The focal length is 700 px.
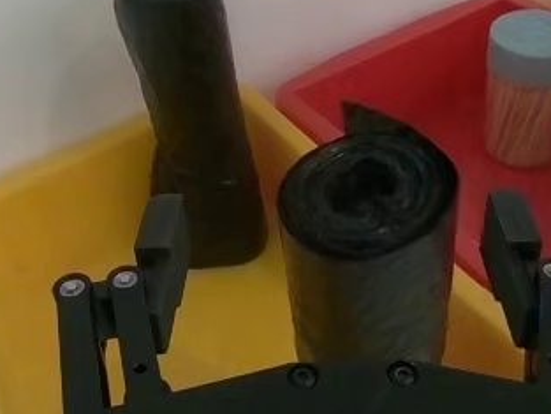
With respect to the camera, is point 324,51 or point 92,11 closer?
point 92,11

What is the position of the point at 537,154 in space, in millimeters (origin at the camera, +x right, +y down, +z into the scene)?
(157, -31, 404)

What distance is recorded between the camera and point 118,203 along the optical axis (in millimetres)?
380

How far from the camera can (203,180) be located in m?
0.338

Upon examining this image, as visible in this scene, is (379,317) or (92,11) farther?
(92,11)

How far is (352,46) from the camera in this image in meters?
0.418

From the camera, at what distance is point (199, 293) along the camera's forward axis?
0.360 meters

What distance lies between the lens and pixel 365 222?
6.71 inches

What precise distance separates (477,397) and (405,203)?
6.0 cm

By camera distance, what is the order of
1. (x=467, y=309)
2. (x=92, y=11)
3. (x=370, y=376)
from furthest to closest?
1. (x=92, y=11)
2. (x=467, y=309)
3. (x=370, y=376)

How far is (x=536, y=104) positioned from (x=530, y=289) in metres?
0.254

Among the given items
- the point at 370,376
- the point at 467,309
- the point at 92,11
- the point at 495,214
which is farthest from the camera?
the point at 92,11

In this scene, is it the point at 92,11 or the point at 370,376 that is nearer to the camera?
the point at 370,376

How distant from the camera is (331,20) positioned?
398mm

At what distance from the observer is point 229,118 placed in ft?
1.072

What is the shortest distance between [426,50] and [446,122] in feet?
0.175

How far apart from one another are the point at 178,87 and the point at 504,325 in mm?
166

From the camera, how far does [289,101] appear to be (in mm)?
381

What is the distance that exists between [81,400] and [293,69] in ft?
0.948

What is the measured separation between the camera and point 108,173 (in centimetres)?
36.7

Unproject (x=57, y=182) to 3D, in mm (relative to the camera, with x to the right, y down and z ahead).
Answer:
(-109, -13, 355)

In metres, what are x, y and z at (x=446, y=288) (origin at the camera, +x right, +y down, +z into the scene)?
(0.046, 0.022, 0.185)

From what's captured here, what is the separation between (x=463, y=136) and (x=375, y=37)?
85 mm
